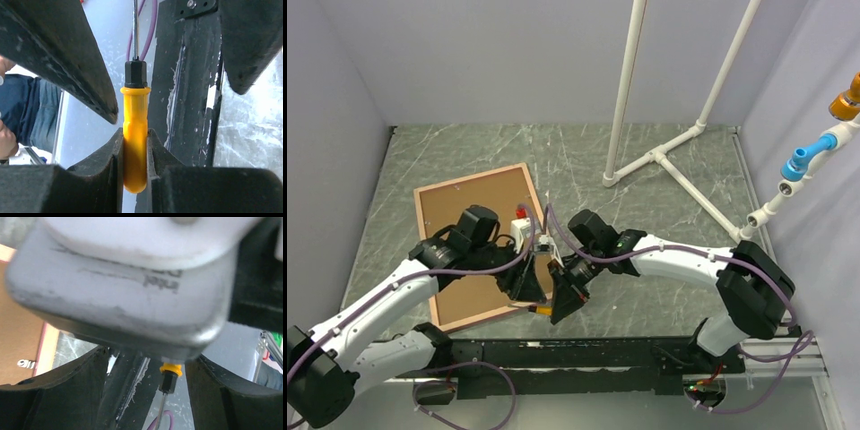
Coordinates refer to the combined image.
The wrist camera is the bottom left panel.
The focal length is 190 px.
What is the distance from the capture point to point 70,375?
3.35 inches

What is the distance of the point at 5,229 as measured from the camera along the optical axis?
21.6 cm

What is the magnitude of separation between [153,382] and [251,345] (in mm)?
431

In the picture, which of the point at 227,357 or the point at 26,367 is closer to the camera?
the point at 26,367

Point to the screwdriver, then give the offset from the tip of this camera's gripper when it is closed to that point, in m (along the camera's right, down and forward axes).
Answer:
[169,379], offset (0.019, 0.027, 0.005)

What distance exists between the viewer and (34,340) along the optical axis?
0.229 m

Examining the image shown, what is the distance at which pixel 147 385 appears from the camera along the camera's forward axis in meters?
0.342

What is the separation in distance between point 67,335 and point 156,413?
0.225 metres

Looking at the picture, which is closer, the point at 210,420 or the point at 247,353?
the point at 210,420

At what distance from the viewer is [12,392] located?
0.163ft

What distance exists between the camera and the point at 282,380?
0.889 meters

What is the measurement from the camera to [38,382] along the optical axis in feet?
0.245

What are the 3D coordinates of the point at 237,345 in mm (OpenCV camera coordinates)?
(283, 65, 543)

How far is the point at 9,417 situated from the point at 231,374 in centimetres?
8.4

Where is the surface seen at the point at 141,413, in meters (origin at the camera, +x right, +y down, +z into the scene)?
(0.001, 0.159, 0.338)

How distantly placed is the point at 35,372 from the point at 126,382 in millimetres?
142

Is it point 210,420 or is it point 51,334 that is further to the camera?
point 51,334

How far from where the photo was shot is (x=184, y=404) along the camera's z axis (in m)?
0.413
